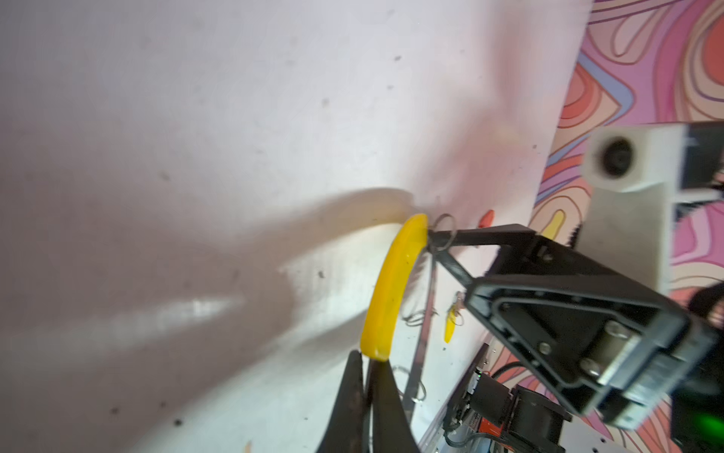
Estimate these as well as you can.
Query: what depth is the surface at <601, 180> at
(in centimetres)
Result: Maybe 15.0 centimetres.
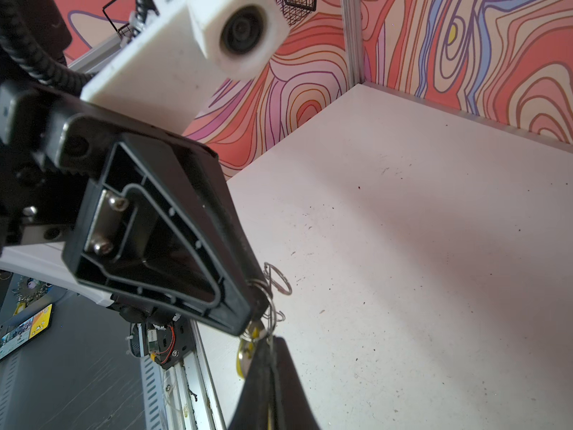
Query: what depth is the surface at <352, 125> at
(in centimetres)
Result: Maybe 67.1 centimetres.
